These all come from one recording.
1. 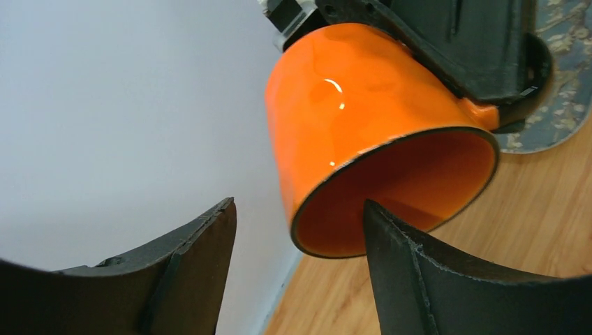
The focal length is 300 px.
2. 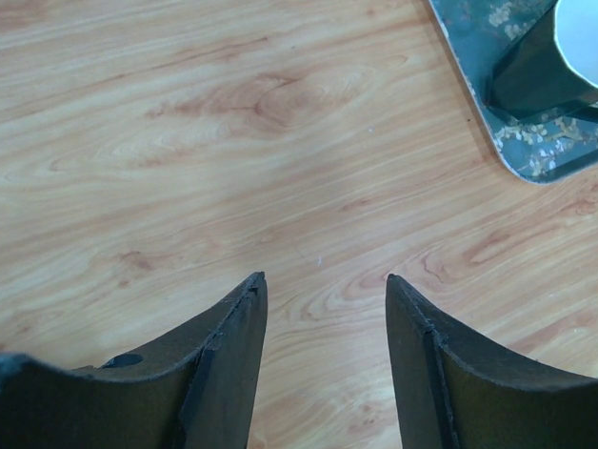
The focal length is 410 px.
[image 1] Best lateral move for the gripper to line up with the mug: right.
